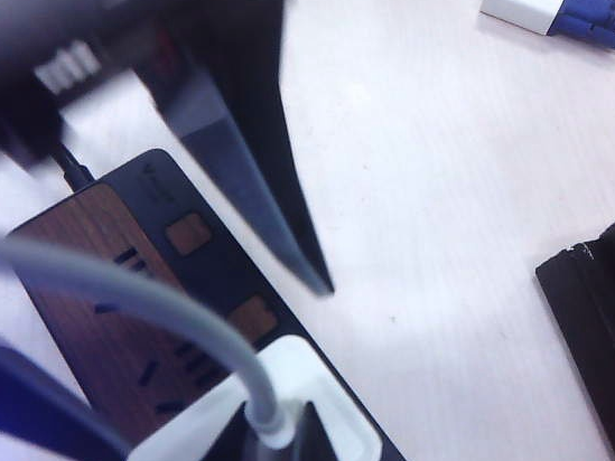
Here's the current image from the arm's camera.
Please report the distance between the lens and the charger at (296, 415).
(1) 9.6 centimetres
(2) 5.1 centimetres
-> (1) 9.6 centimetres
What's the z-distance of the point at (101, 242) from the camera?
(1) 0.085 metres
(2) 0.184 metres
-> (2) 0.184 metres
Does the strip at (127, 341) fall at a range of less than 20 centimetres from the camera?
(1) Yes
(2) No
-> (1) Yes
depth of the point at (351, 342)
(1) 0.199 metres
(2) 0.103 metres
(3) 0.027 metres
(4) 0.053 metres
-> (1) 0.199 metres
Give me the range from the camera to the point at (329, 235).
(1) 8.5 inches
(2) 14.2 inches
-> (1) 8.5 inches
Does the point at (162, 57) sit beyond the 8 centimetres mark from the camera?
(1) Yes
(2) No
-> (1) Yes
